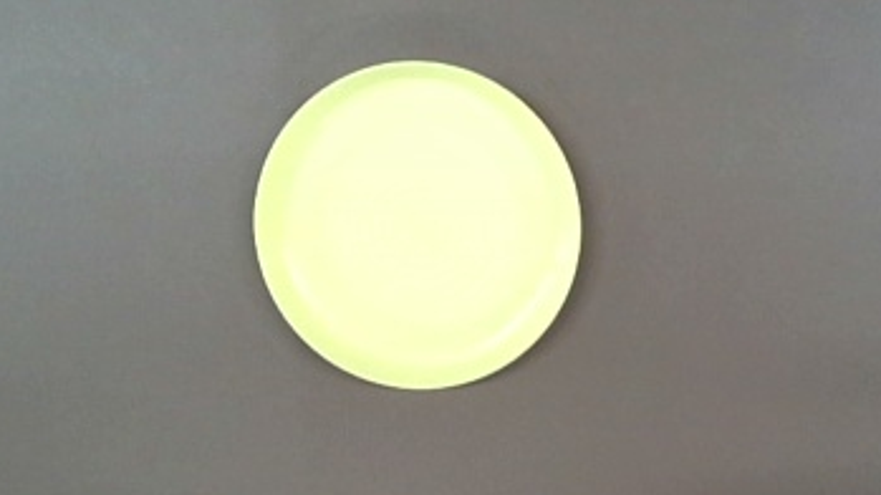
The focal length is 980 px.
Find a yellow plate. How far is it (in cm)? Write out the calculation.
Location: (415, 226)
Edge pixels: (417, 61), (417, 390)
Size in the image = 390 - 61 = 329 px
True size ≈ 18.7 cm
Depth = focal length × true size / size in the image = 980 × 18.7 / 329 = 55.7 cm
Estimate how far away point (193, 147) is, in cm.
55.9
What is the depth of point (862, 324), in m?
0.582
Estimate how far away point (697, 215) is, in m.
0.569
